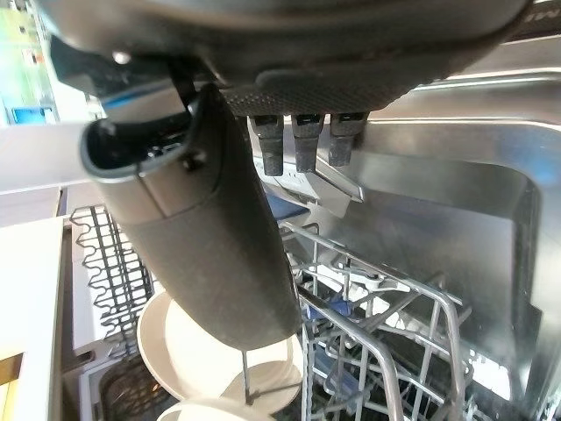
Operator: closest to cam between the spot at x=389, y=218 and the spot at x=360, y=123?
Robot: the spot at x=360, y=123
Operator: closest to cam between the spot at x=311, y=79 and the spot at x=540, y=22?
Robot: the spot at x=311, y=79
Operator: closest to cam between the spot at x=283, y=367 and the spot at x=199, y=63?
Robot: the spot at x=199, y=63
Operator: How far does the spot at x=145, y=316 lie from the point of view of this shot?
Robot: 32.5 cm
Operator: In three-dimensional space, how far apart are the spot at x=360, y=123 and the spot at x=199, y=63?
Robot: 8.5 cm
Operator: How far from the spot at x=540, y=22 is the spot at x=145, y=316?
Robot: 40.7 cm
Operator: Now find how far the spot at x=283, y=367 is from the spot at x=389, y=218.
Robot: 20.7 cm
